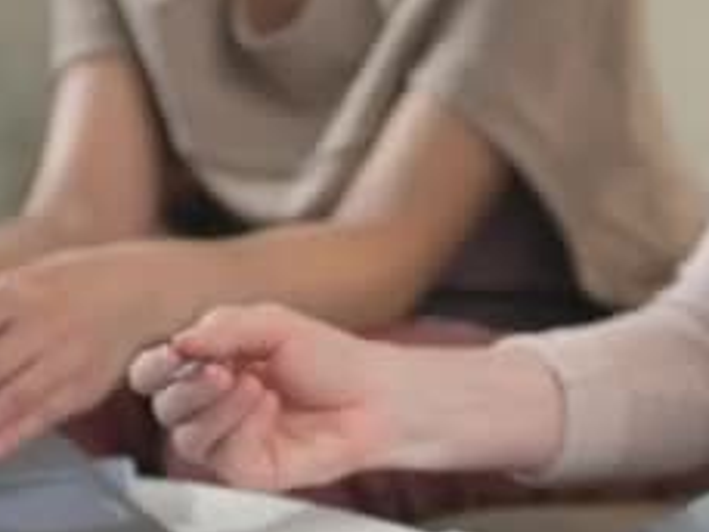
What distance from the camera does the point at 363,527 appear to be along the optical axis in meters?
1.18

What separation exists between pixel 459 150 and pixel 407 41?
92 mm

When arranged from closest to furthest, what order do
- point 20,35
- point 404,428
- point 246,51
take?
1. point 404,428
2. point 246,51
3. point 20,35

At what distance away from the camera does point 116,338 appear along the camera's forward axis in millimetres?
1346

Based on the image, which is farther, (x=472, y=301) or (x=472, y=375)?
(x=472, y=301)

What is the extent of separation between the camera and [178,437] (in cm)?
114

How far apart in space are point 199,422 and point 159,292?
0.29 meters

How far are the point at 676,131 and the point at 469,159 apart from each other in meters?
0.39

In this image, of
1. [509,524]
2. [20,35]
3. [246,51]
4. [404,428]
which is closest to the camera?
[404,428]

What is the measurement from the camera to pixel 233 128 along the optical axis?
1.76 meters

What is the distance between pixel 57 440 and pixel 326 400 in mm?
228

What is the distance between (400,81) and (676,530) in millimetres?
536

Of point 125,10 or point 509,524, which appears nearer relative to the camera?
point 509,524

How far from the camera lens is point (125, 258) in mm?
1407

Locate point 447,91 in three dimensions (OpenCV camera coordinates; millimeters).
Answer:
(61, -116, 1620)

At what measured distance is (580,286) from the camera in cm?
171

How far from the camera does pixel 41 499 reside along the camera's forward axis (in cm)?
122

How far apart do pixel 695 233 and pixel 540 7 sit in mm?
216

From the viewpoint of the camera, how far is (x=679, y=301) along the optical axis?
1332 mm

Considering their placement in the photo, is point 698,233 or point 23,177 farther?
point 23,177

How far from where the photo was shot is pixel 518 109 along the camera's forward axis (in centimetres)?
162

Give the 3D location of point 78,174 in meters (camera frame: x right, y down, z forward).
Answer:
(-0.20, -0.06, 1.76)

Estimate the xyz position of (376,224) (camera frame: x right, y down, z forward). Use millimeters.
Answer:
(14, -27, 1593)
